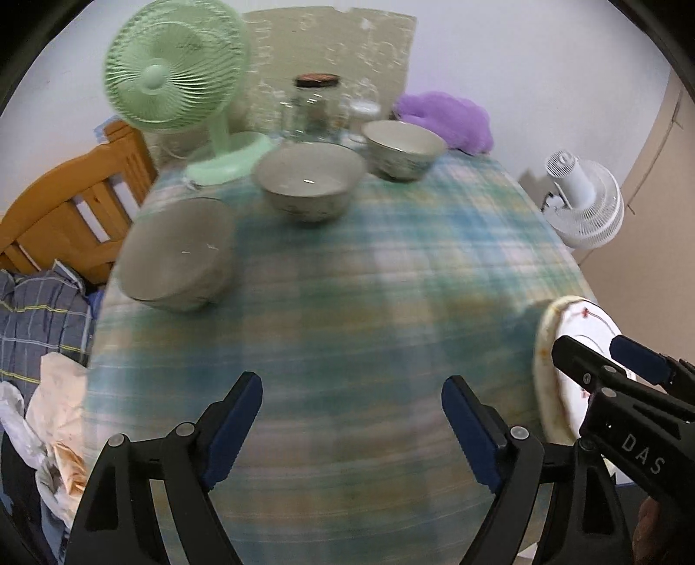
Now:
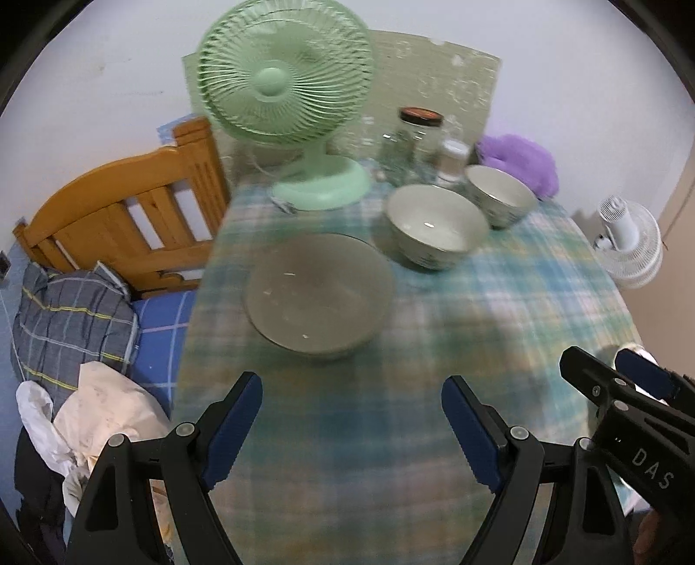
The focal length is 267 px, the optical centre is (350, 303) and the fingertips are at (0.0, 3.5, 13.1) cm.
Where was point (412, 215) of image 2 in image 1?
[290, 174]
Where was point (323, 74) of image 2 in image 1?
[198, 62]
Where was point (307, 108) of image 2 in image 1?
[187, 94]
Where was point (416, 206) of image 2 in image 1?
[294, 164]
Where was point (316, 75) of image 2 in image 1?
[191, 65]
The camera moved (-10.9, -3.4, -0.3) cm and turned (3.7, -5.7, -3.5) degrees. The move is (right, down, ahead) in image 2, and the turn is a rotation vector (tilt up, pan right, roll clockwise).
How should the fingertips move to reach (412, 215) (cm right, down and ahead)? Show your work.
In image 1: (290, 174)
Lens distortion: too large to triangulate
Depth by eye ≈ 31.6 cm
Right of the camera ≈ 7.8 cm
Down from the camera ≈ -10.9 cm
Offset = (right, down, depth) - fingertips = (7.8, -10.9, 31.6) - (0.0, 3.5, 13.1) = (7.8, -14.4, 18.5) cm
Is that point where the fingertips would close? no
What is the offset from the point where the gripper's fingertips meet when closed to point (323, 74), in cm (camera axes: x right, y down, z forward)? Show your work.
In image 1: (198, 62)
Lens distortion: too large to triangulate
Depth by eye ≈ 19.1 cm
Right of the camera ≈ -2.7 cm
Down from the camera ≈ -22.6 cm
Offset = (right, down, depth) - fingertips = (-2.7, -22.6, 19.1) - (0.0, 3.5, 13.1) = (-2.7, -26.1, 6.0) cm
Is that point where the fingertips would close? no
